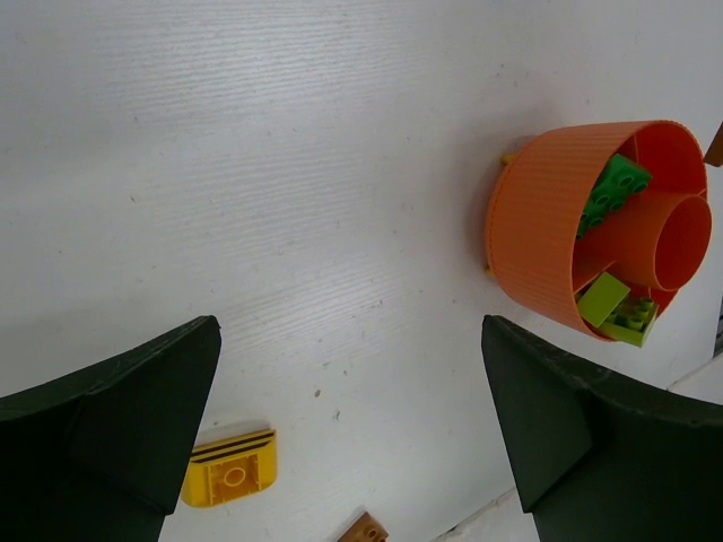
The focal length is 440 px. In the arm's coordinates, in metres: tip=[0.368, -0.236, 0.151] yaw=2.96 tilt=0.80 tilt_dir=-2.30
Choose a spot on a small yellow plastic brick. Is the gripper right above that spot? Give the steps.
Small yellow plastic brick: pixel (229, 469)
Going straight down, the gripper lands at: (248, 259)
Gap right in the picture ≈ -0.025 m
Gap up in the picture ≈ -0.129 m
Picture right, in the arm's axes = (cos(yaw), sin(yaw)) = (cos(2.96), sin(2.96)) = (-0.984, 0.181)
Picture up, in the arm's axes = (-sin(yaw), cos(yaw)) = (-0.181, -0.984)
Move = gap right · picture right + gap up · picture up = -0.025 · (-0.984, 0.181) + (-0.129) · (-0.181, -0.984) = (0.048, 0.122) m
Goal = tip + move = (0.368, -0.236) + (0.048, 0.122) = (0.416, -0.114) m
Length of the move = √(0.048² + 0.122²) = 0.131 m
Lined up (within 0.02 m)? 0.131 ≥ 0.02, so no
